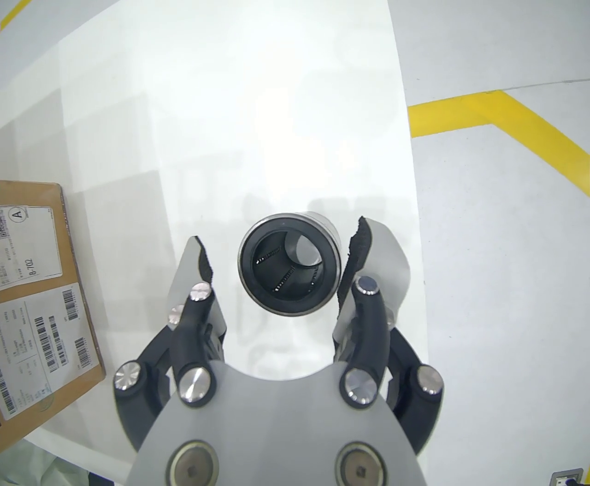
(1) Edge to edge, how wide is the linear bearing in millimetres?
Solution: 49 mm
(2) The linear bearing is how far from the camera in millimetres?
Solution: 154 mm
